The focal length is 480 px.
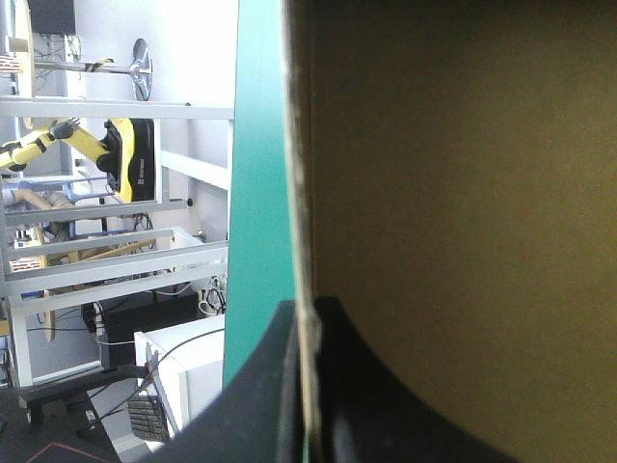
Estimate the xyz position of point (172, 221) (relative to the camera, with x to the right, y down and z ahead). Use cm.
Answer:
(-88.7, 9.1, 318.7)

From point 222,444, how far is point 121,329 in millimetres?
2192

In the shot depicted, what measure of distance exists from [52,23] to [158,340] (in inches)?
173.94

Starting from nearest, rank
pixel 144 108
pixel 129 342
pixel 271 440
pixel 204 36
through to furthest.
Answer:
pixel 271 440, pixel 144 108, pixel 129 342, pixel 204 36

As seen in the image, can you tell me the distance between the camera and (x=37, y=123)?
3.204 meters

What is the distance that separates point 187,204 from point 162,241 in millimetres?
269

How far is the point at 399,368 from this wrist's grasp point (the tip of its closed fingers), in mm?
63

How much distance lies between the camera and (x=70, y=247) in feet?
8.503

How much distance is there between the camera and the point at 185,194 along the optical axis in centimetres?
299.6

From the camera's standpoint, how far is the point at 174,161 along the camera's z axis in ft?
8.624

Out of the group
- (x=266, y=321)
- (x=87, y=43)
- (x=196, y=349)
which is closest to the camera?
(x=266, y=321)

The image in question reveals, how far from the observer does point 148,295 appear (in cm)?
217.5

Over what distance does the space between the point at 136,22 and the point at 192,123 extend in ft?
3.760

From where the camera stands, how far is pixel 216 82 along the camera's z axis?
2337 mm

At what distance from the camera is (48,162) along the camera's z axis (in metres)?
4.564

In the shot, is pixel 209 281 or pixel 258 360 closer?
pixel 258 360

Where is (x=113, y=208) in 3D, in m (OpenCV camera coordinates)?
(-1.112, 0.006, 2.780)

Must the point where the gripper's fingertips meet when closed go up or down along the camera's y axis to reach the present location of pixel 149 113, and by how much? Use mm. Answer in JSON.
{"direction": "up", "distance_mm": 381}

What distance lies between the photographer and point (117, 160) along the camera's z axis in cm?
334.7

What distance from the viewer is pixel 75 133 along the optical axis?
10.605 feet

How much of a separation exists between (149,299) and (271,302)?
1842 mm

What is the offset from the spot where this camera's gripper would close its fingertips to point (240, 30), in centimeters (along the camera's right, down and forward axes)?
(-7.0, -21.9, 38.6)

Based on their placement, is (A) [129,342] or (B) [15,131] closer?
(A) [129,342]

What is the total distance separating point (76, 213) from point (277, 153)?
8.453ft

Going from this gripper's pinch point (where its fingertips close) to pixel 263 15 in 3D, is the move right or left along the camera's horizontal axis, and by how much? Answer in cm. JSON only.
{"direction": "left", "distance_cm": 4.2}

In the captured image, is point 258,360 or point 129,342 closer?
point 258,360

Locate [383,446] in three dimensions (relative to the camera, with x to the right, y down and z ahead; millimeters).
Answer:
(10, 30, 61)
